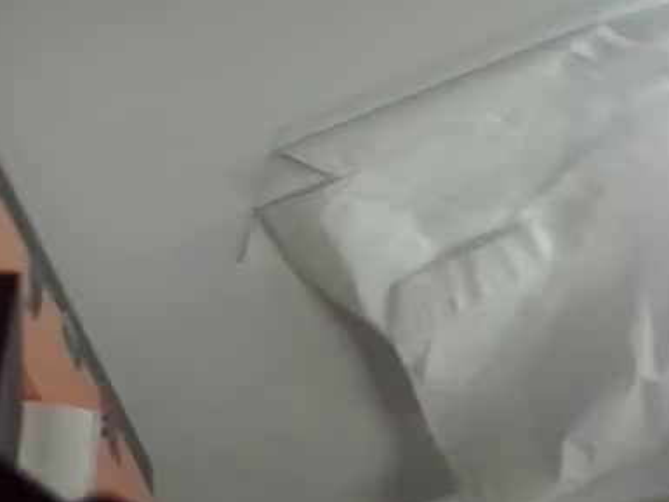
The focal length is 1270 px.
the surface at (0, 9) distance from lens = 55.0 centimetres
depth to the surface at (313, 251) = 63.0 centimetres
estimated depth of the surface at (384, 237) = 63.1 centimetres
the surface at (574, 332) z-depth = 65.4 centimetres
